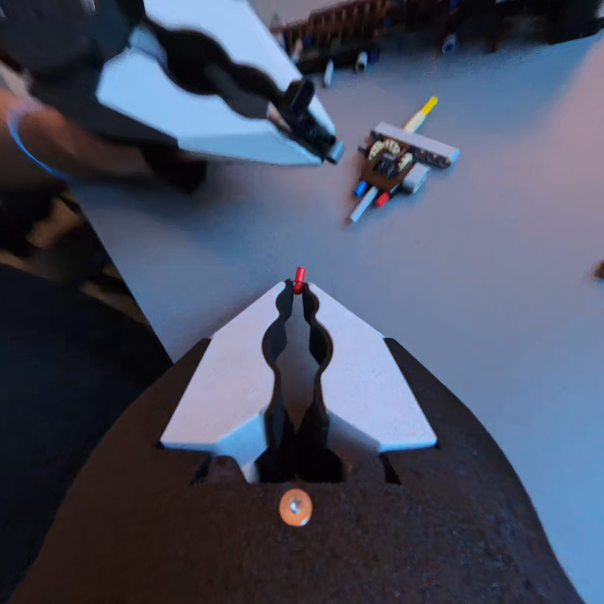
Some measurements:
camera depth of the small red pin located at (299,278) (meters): 0.148
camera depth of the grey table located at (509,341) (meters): 0.129
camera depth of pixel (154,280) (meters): 0.213
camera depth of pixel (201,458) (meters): 0.059
